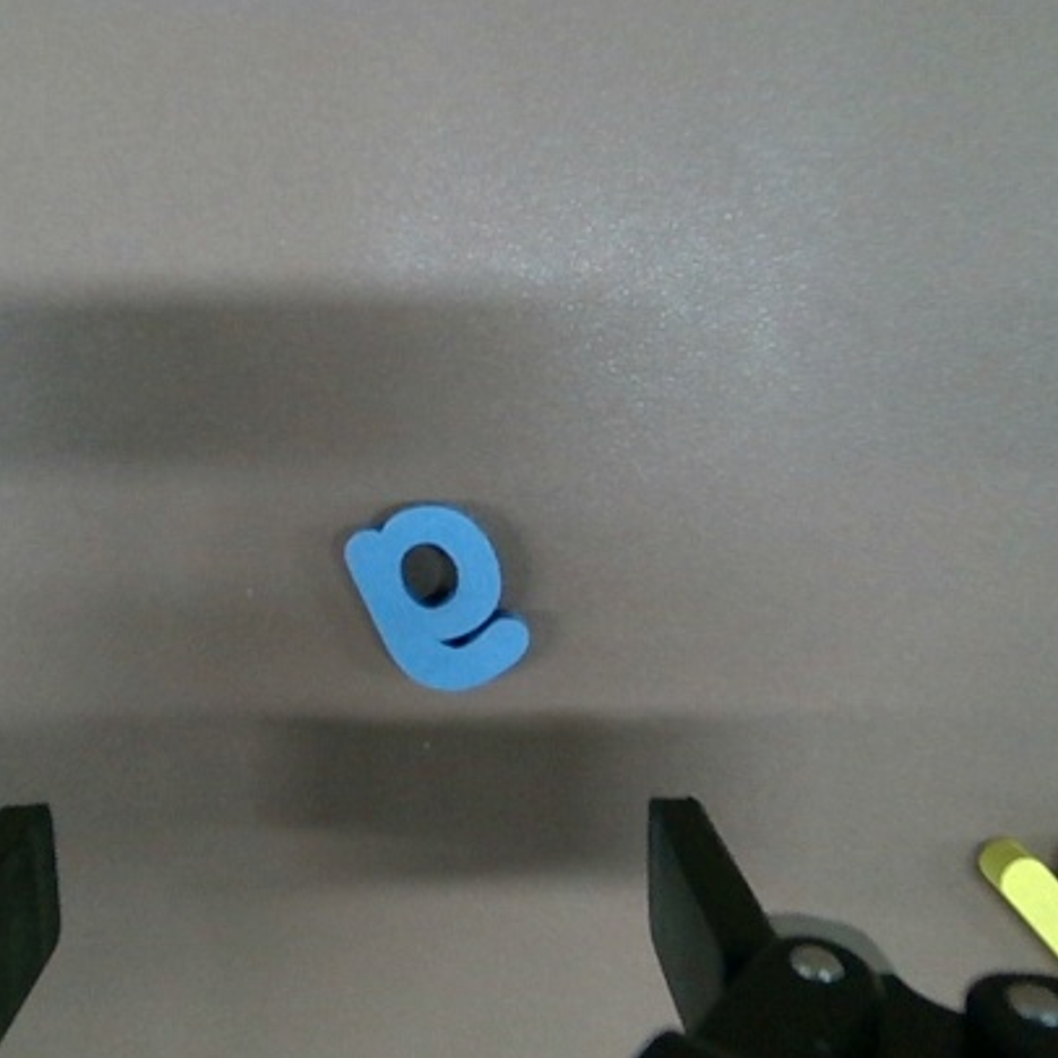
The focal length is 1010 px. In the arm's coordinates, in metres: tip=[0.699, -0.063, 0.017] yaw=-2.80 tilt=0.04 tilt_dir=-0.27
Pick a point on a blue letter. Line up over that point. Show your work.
Blue letter: at (452, 642)
Where the gripper would land: (362, 772)
Error right in the image ≈ 0.016 m
Error up in the image ≈ 0.025 m
Image right, in the arm's axes = (cos(yaw), sin(yaw)) = (cos(-2.80), sin(-2.80)) = (-0.942, -0.335)
Image up, in the arm's axes = (-sin(yaw), cos(yaw)) = (0.335, -0.942)
Move = error right * image right + error up * image up = 0.016 * (-0.942, -0.335) + 0.025 * (0.335, -0.942) = (-0.007, -0.029) m
New position = tip + move = (0.699, -0.063) + (-0.007, -0.029) = (0.692, -0.092) m
Distance to move = sqrt((-0.007)^2 + (-0.029)^2) = 0.030 m
Lined up before the move (within 0.02 m)? 0.030 >= 0.02, so no
